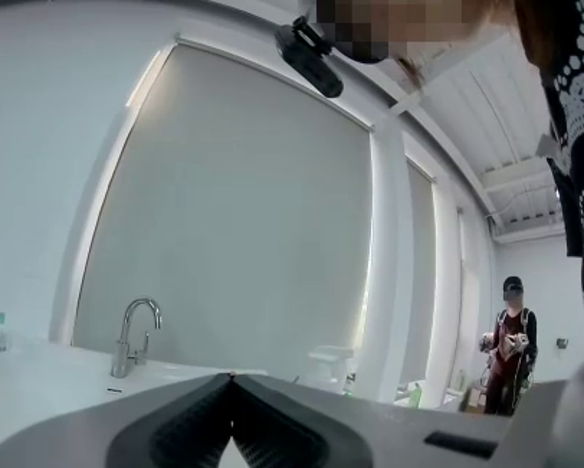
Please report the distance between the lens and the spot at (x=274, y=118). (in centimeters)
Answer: ~128.1 centimeters
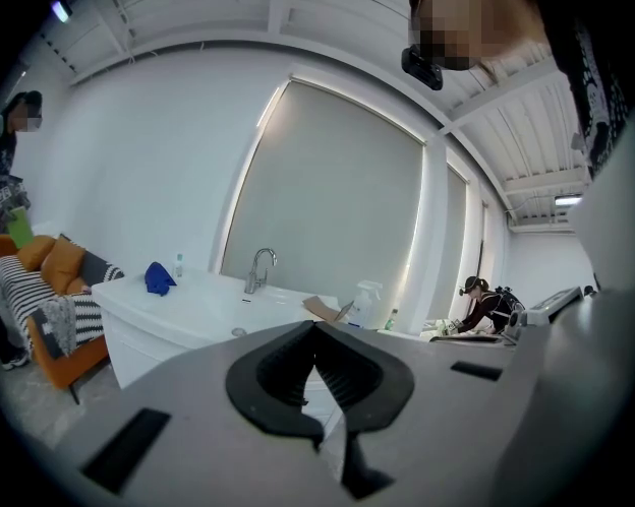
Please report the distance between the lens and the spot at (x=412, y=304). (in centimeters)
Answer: ~126.3 centimeters
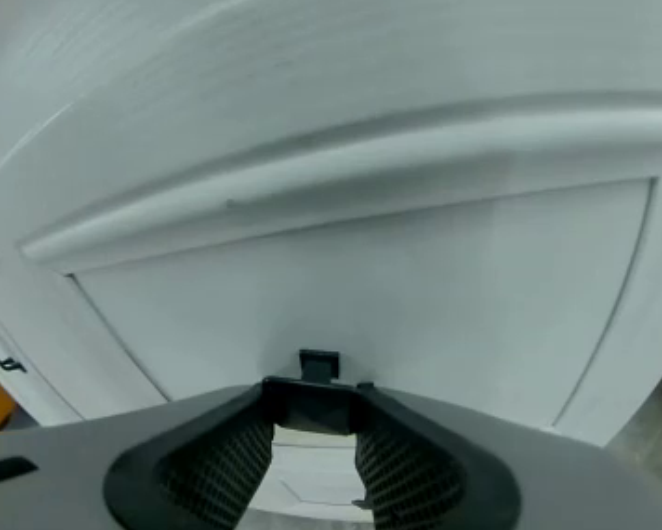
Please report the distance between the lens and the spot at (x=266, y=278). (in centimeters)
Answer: ~10.3 centimeters
